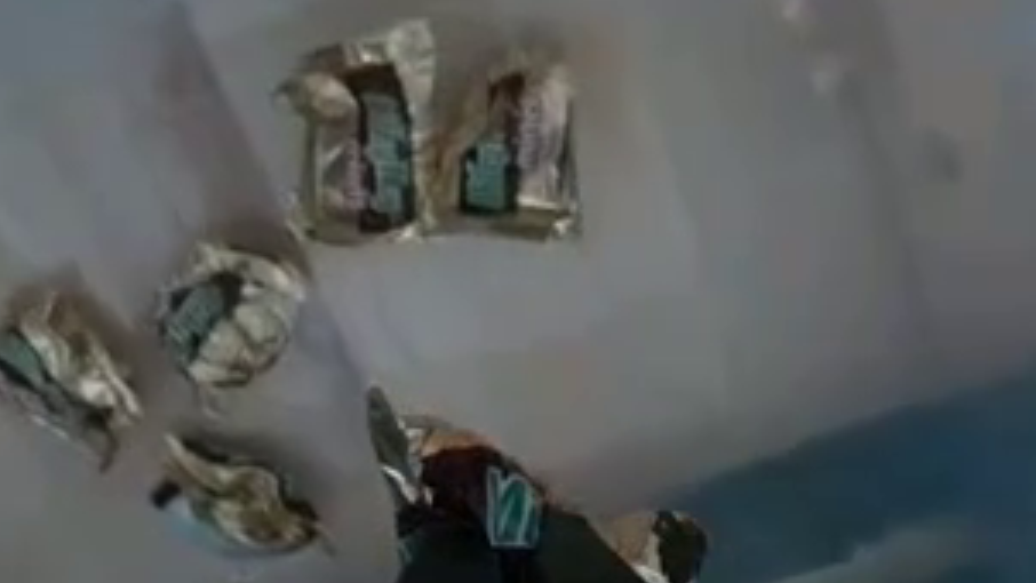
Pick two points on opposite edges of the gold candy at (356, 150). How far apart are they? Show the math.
Actual size ~ 4.6 cm
Edge pixels: (356, 39), (356, 241)
Size in pixels = 241 - 39 = 202 px
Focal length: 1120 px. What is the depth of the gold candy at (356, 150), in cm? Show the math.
Distance = focal length * actual size / size in pixels = 1120 * 4.6 / 202 = 25.5 cm
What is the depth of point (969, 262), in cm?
27.6
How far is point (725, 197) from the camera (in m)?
0.270
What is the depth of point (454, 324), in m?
0.284
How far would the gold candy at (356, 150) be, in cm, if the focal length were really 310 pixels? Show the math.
Distance = focal length * actual size / size in pixels = 310 * 4.6 / 202 = 7.1 cm
